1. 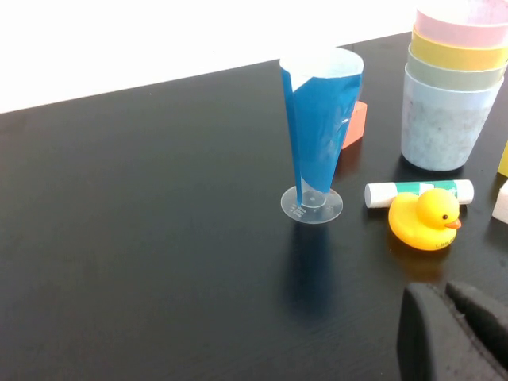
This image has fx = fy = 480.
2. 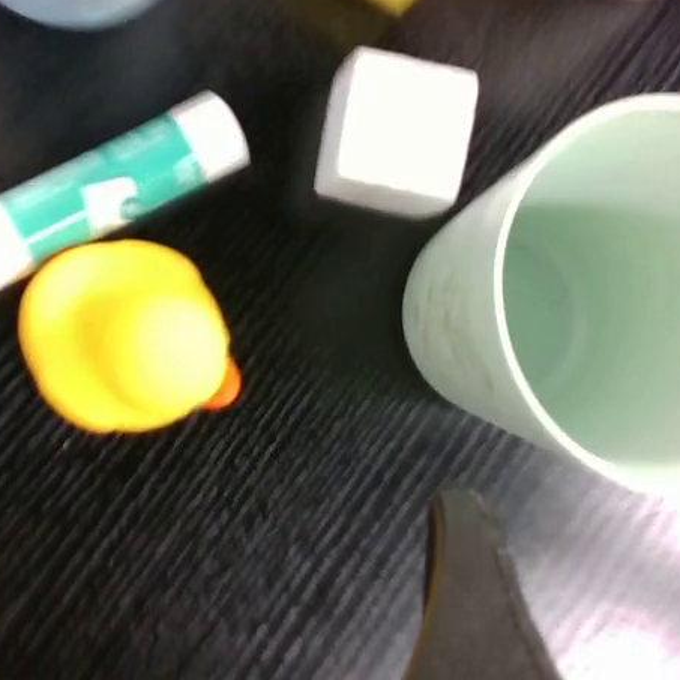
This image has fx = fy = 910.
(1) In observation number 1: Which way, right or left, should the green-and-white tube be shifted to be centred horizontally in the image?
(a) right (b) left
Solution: b
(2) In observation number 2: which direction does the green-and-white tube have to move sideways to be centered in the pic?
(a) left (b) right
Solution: b
